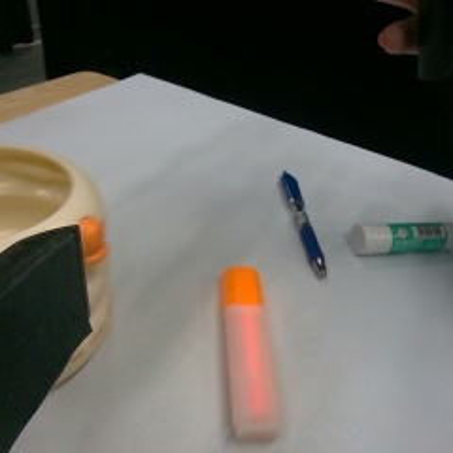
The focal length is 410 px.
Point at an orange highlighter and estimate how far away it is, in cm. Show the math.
Location: (250, 367)
Edges: (227, 355), (271, 352)
Apparent span = √((271 − 227)² + (355 − 352)²) = 44 px
Real span ≈ 2.5 cm
Distance = focal length × real span ÷ apparent span = 410 × 2.5 ÷ 44 = 23.3 cm
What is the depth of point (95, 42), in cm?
139.3
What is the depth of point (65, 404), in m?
0.209
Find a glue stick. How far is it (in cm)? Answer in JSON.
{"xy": [374, 238], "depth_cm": 33.5}
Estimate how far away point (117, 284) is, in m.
0.278
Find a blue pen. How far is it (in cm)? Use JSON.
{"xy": [289, 184], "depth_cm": 40.2}
